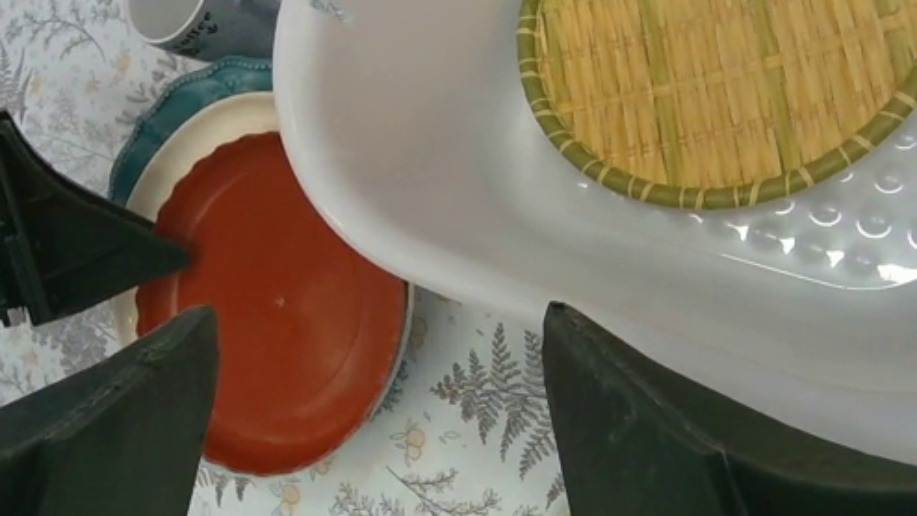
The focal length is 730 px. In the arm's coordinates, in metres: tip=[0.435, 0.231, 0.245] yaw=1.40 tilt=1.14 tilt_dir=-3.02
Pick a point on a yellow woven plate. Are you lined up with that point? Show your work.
Yellow woven plate: at (743, 0)
Spot straight below the gripper: (642, 344)
Offset right in the picture ≈ 0.058 m
Offset up in the picture ≈ 0.148 m
Picture right, in the arm's axes = (cos(yaw), sin(yaw)) = (cos(1.40), sin(1.40)) = (0.170, 0.985)
Picture up, in the arm's axes = (-sin(yaw), cos(yaw)) = (-0.985, 0.170)
Move = offset right × picture right + offset up × picture up = 0.058 × (0.170, 0.985) + 0.148 × (-0.985, 0.170) = (-0.136, 0.082) m
Goal = tip + move = (0.435, 0.231) + (-0.136, 0.082) = (0.299, 0.313) m
Length of the move = √((-0.136)² + 0.082²) = 0.159 m
Lined up (within 0.02 m)? 0.159 ≥ 0.02, so no
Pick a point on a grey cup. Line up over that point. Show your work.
Grey cup: at (197, 6)
Spot straight below the gripper: (642, 344)
Offset right in the picture ≈ -0.203 m
Offset up in the picture ≈ 0.183 m
Picture right, in the arm's axes = (cos(yaw), sin(yaw)) = (cos(1.40), sin(1.40)) = (0.170, 0.985)
Picture up, in the arm's axes = (-sin(yaw), cos(yaw)) = (-0.985, 0.170)
Move = offset right × picture right + offset up × picture up = -0.203 × (0.170, 0.985) + 0.183 × (-0.985, 0.170) = (-0.215, -0.169) m
Goal = tip + move = (0.435, 0.231) + (-0.215, -0.169) = (0.220, 0.062) m
Length of the move = √((-0.215)² + (-0.169)²) = 0.273 m
Lined up already (within 0.02 m)? 0.273 ≥ 0.02, so no
